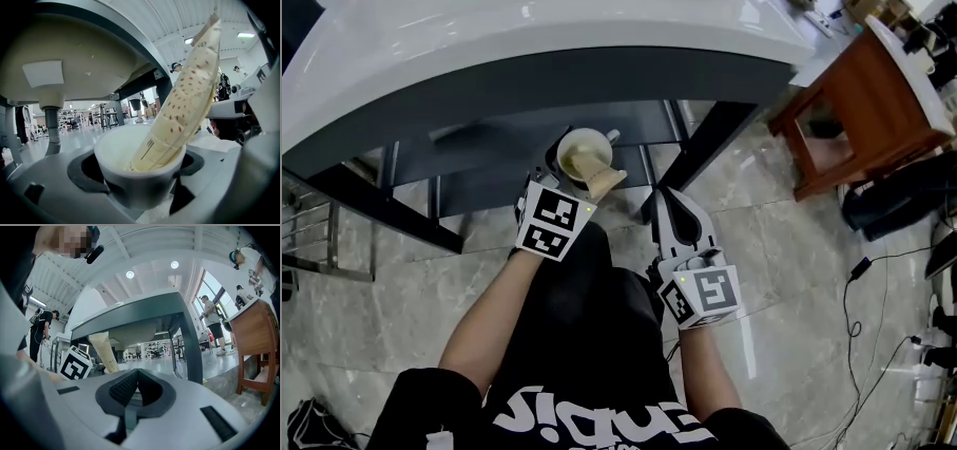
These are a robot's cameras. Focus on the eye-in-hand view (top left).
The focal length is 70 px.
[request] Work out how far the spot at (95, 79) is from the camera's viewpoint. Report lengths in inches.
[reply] roughly 5.7 inches
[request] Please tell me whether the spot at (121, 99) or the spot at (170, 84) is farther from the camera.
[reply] the spot at (121, 99)
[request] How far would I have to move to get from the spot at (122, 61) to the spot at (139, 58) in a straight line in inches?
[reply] roughly 4.2 inches
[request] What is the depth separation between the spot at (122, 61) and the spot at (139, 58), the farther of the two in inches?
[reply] roughly 2.6 inches
